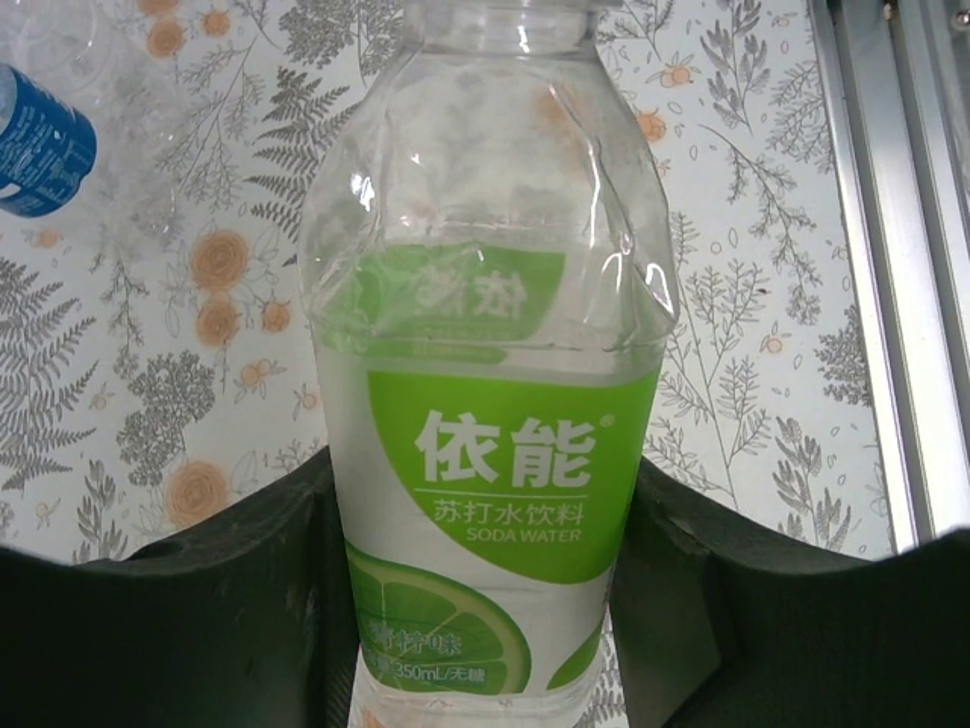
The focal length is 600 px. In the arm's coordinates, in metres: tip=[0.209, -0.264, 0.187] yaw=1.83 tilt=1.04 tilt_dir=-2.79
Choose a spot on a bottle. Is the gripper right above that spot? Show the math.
Bottle: at (490, 304)
Spot straight below the gripper: (484, 440)
Gap right in the picture ≈ 0.013 m
Gap up in the picture ≈ 0.016 m
Picture right, in the arm's axes = (cos(yaw), sin(yaw)) = (cos(1.83), sin(1.83)) = (-0.256, 0.967)
Picture up, in the arm's axes = (-sin(yaw), cos(yaw)) = (-0.967, -0.256)
Move = gap right · picture right + gap up · picture up = 0.013 · (-0.256, 0.967) + 0.016 · (-0.967, -0.256) = (-0.019, 0.008) m
Goal = tip + move = (0.209, -0.264) + (-0.019, 0.008) = (0.190, -0.256) m
Distance to move = √((-0.019)² + 0.008²) = 0.021 m
Lined up (within 0.02 m)? 0.021 ≥ 0.02, so no
